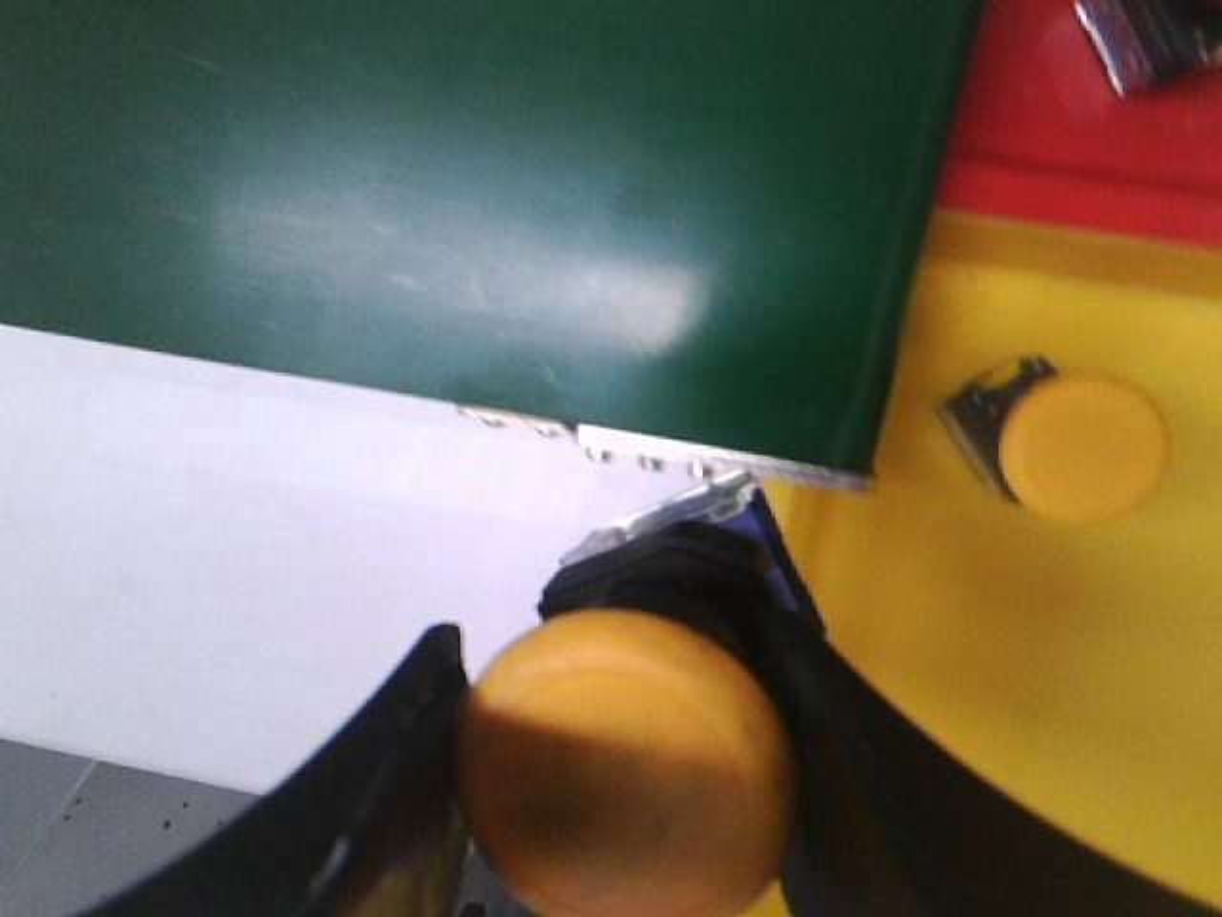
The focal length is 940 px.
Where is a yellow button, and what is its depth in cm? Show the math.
Location: (1083, 438)
Opposite edges: (1085, 373), (1085, 520)
Span in pixels = 520 - 373 = 147 px
Actual span ≈ 3.6 cm
Depth = focal length × actual span / span in pixels = 940 × 3.6 / 147 = 23.0 cm
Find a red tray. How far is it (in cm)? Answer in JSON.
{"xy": [1051, 148], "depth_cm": 29.0}
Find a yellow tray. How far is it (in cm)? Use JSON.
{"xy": [1051, 648], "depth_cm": 30.4}
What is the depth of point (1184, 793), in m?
0.302
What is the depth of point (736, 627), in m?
0.128
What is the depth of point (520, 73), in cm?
24.3
